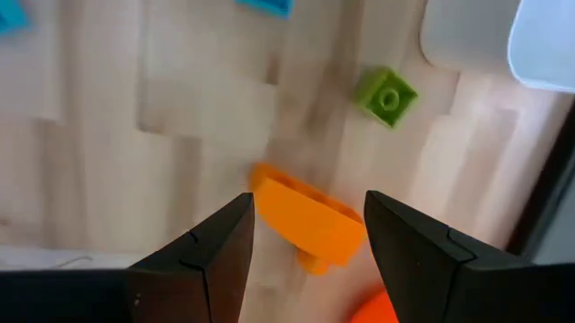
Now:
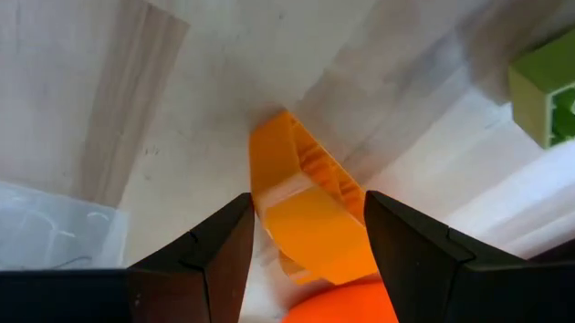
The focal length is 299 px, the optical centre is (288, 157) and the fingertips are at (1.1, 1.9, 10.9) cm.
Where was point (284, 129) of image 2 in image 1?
[261, 171]
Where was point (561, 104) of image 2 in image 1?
[376, 102]
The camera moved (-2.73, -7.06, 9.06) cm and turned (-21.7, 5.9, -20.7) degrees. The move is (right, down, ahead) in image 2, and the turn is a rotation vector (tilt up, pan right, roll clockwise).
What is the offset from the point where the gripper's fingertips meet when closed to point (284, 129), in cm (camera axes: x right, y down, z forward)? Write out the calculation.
In image 1: (261, 171)
Lens distortion: small
With the camera's turn undone = (261, 171) rotated by (21.7, -5.9, 20.7) degrees = (245, 38)
Parallax in y = 38 - 129 = -91 px
Pixels from centre = 38 - 157 = -119 px
Depth = (focal length * move down - pixels from centre * move ahead) / parallax = (299 * (-7.06) - (-119) * 9.06) / (-91) = (-2110.94 - (-1078.14)) / (-91) = -1032.8 / (-91) = 11.3 cm
Right of the camera = (x - centre x) * depth / focal length = (284 - 288) * 11.3 / 299 = -0.2 cm
Down from the camera = (y - centre y) * depth / focal length = (129 - 157) * 11.3 / 299 = -1.1 cm
Offset = (right, down, depth) - fingertips = (-0.2, -1.1, 11.3) - (1.1, 1.9, 10.9) = (-1.3, -3.0, 0.4) cm
Between the fingers? no
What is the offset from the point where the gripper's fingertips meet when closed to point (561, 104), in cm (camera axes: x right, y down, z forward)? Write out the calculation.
In image 1: (376, 102)
Lens distortion: small
With the camera's turn undone = (376, 102) rotated by (21.7, -5.9, 20.7) degrees = (390, 12)
Parallax in x = 390 - 561 = -171 px
Pixels from centre = 390 - 288 = 102 px
Depth = (focal length * move right - pixels from centre * move ahead) / parallax = (299 * (-2.73) - 102 * 9.06) / (-171) = (-816.27 - 924.12) / (-171) = -1740.39 / (-171) = 10.2 cm
Right of the camera: about 9.5 cm
Down from the camera: about -1.8 cm
Offset = (right, down, depth) - fingertips = (9.5, -1.8, 10.2) - (1.1, 1.9, 10.9) = (8.4, -3.7, -0.7) cm
Between the fingers? no
